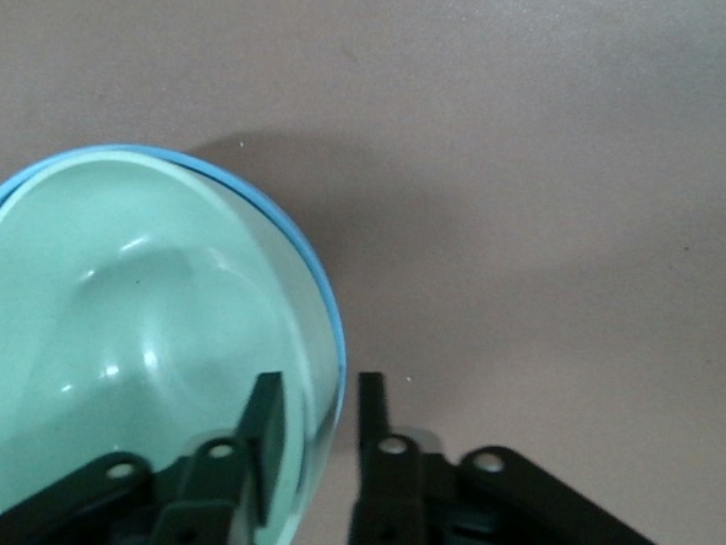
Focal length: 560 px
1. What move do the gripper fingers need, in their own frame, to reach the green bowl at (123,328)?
7.4 cm left, then 0.8 cm up, then 4.2 cm forward
